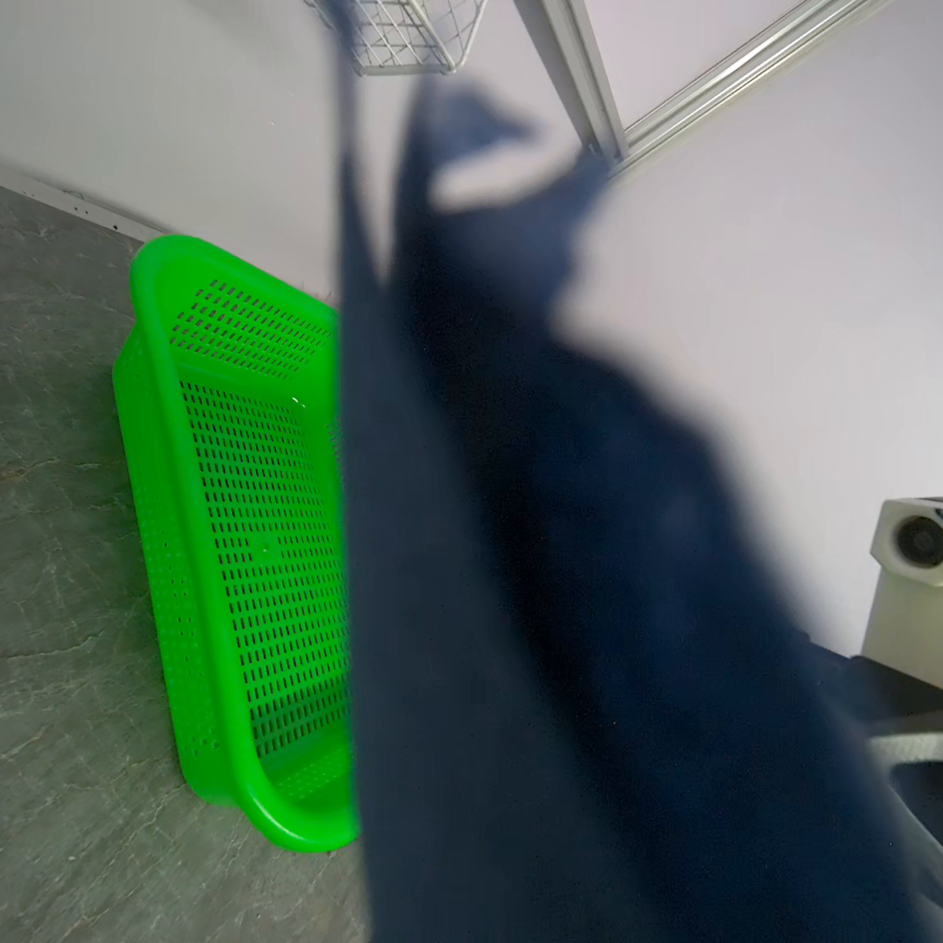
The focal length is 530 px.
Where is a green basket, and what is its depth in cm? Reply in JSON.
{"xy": [224, 375], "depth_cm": 46.8}
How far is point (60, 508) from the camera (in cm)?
32.1
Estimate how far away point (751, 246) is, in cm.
64.3
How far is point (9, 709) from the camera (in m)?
0.264
